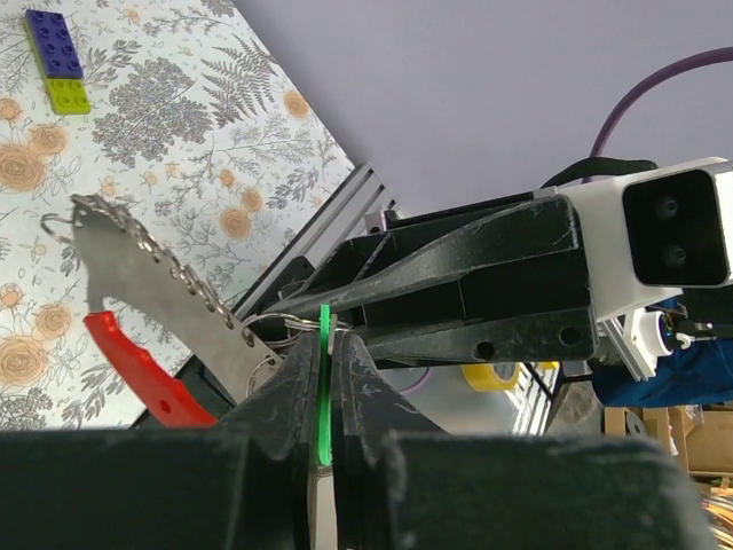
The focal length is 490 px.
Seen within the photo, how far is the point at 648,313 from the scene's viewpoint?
4.155 feet

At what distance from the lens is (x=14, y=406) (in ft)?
1.24

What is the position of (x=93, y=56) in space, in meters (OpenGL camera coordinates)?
(-0.283, 0.226, -0.493)

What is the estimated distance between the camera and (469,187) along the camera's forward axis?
0.71 metres

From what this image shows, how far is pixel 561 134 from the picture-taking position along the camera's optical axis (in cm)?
60.8

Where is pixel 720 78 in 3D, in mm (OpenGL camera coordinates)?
(360, 200, -518)

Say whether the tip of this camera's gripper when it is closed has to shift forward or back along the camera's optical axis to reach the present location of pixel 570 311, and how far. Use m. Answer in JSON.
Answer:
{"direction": "forward", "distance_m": 0.046}

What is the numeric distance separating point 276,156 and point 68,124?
0.801ft

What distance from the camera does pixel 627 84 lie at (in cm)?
54.4

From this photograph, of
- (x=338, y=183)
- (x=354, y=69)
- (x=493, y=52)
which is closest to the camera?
(x=493, y=52)

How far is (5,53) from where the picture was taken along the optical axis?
1.426 feet

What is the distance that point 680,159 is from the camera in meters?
0.58

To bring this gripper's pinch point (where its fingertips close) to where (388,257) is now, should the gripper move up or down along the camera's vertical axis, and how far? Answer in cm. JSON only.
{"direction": "up", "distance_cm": 2.8}

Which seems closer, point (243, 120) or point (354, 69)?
point (243, 120)

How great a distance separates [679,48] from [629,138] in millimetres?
105

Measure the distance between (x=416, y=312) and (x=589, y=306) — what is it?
2.63 inches

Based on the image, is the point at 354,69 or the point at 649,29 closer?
the point at 649,29

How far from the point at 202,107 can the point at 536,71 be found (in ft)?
1.28

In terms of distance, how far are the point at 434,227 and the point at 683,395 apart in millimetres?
1421

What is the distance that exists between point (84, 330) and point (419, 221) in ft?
1.15

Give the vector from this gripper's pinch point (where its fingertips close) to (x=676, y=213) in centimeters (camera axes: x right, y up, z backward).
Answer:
(12.3, 4.3, -3.6)

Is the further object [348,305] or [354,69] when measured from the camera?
[354,69]

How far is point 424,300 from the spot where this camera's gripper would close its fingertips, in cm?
7.0

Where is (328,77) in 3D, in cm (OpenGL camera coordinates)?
(-5.4, 27.4, -68.3)

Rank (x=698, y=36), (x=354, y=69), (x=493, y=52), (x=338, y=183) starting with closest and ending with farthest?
(x=698, y=36) < (x=493, y=52) < (x=354, y=69) < (x=338, y=183)

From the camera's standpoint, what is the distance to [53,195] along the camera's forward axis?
0.43 meters

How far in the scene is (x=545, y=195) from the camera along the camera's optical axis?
20.4 centimetres
